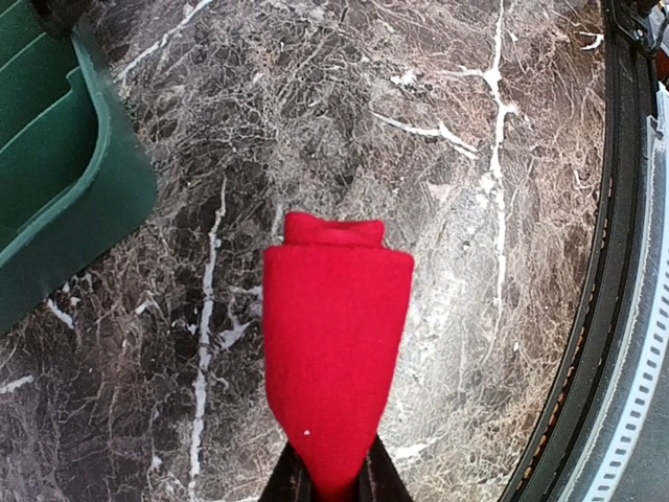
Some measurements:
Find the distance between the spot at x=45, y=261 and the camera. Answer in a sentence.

That's 13.2 centimeters.

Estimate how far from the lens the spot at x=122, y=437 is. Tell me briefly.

Looks like 17.4 centimeters.

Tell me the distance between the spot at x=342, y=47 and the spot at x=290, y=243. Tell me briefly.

Close to 18.9 centimeters.

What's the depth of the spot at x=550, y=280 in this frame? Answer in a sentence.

It's roughly 20.4 centimeters from the lens.

